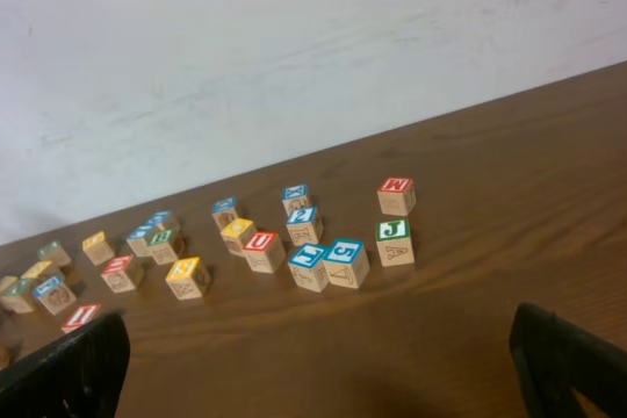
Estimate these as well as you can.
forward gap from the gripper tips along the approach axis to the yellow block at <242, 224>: 12.2 inches
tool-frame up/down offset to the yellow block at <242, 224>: Down 4.9 inches
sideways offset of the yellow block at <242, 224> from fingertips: Left 3.2 inches
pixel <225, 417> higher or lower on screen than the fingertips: Lower
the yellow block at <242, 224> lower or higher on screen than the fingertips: Higher
